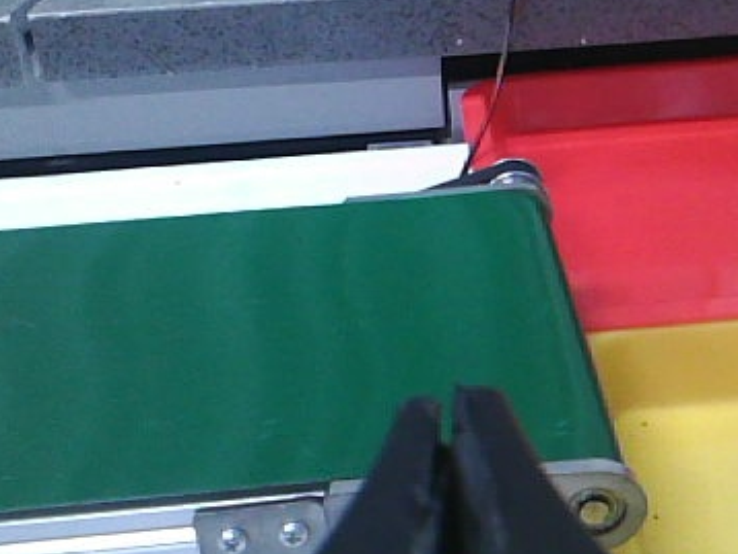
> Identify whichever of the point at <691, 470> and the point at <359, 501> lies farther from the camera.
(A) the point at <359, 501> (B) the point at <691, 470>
B
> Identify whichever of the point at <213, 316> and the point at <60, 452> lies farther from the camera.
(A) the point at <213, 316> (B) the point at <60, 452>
A
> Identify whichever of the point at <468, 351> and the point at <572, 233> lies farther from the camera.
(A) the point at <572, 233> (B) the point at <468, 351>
A
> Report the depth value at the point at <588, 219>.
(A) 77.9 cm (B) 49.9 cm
B
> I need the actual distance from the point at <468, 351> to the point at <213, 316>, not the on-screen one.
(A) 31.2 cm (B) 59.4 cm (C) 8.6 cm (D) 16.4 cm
C
